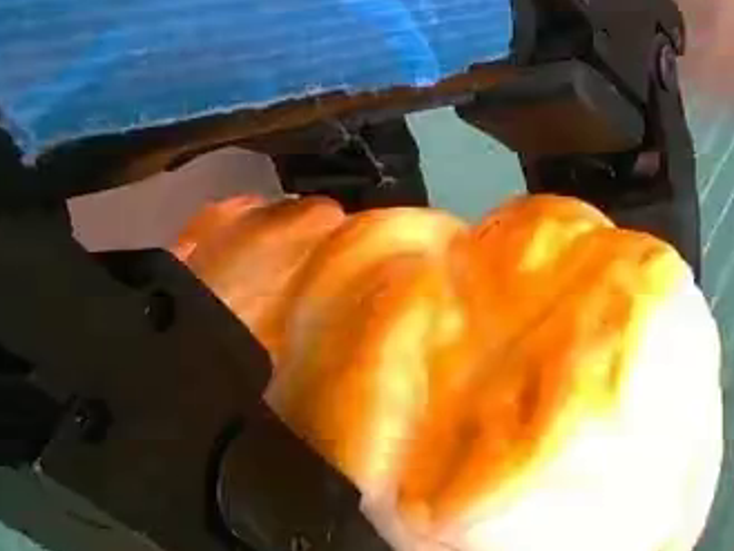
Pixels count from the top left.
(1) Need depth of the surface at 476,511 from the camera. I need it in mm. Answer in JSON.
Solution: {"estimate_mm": 100}
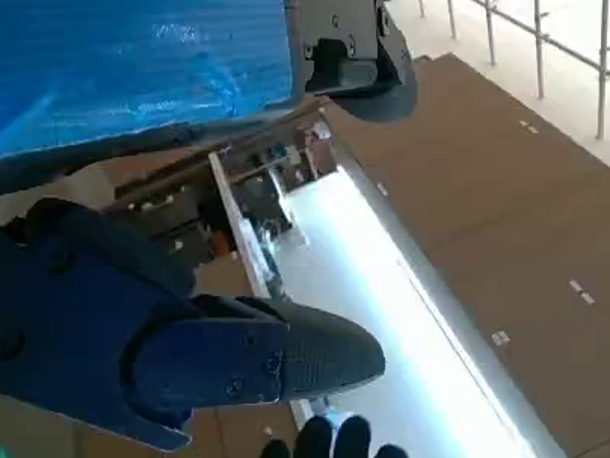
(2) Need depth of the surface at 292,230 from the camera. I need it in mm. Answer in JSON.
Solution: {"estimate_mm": 3319}
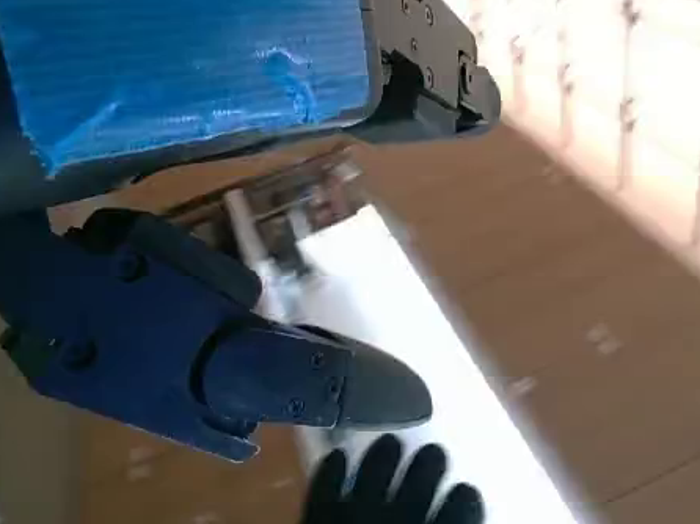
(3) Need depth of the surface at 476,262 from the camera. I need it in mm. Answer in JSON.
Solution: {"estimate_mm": 2566}
